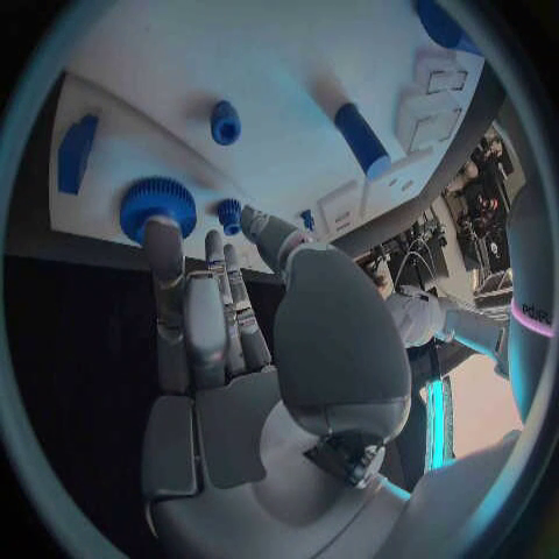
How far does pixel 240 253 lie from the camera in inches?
8.93

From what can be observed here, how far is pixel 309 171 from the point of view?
0.122 metres

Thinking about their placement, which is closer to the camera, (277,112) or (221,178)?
(277,112)

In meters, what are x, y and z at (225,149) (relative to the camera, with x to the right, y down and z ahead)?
(-0.028, -0.060, 0.077)

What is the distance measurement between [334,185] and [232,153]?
0.124 metres

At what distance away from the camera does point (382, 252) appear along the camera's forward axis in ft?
3.875

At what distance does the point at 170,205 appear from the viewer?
9.5 centimetres

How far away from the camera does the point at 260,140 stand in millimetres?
80

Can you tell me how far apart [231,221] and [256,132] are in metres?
0.063

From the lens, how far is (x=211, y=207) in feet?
0.422

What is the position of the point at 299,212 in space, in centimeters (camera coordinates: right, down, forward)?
(3.1, -6.6, 18.6)

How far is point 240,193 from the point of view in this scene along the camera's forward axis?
0.129 meters

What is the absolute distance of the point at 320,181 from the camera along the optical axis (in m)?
0.146

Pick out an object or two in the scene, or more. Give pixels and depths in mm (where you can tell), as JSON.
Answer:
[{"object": "blue gear", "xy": [155, 202], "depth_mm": 85}, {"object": "board", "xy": [280, 70]}]

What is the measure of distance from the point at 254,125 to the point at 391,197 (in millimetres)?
252

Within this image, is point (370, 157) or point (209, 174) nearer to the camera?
point (370, 157)

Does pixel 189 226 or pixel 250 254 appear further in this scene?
pixel 250 254

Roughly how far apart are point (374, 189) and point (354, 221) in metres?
0.085
